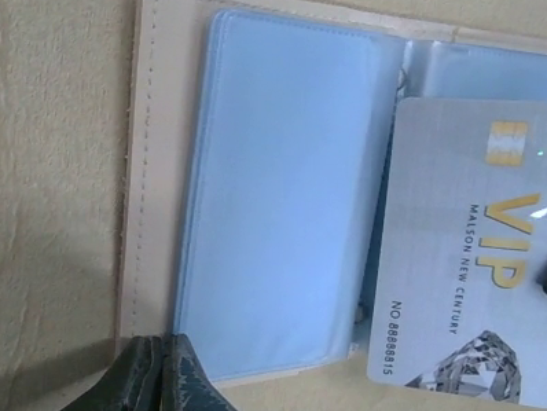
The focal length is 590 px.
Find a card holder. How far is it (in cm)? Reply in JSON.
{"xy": [298, 84], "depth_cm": 14.7}
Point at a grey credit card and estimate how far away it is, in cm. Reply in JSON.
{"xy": [506, 167], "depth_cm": 15.1}
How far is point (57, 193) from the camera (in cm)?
13.1
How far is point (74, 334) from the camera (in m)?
0.144
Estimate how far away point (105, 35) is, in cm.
12.6
